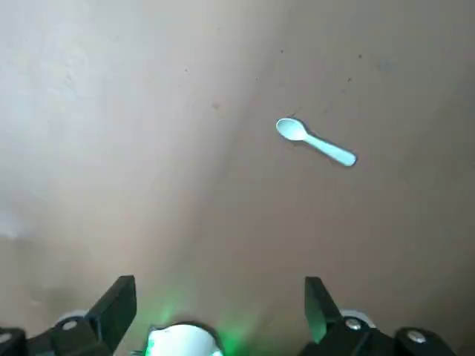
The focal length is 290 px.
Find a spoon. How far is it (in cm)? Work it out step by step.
Position in the image: (291, 127)
Opposite edges: (277, 121), (355, 160)
Apparent size = √((355 - 277)² + (160 - 121)²) = 87 px
Physical size ≈ 16.0 cm
Distance = focal length · physical size / apparent size = 290 · 16.0 / 87 = 53.3 cm
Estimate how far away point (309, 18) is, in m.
0.434
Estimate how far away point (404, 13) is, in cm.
42.5
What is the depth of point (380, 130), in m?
0.494
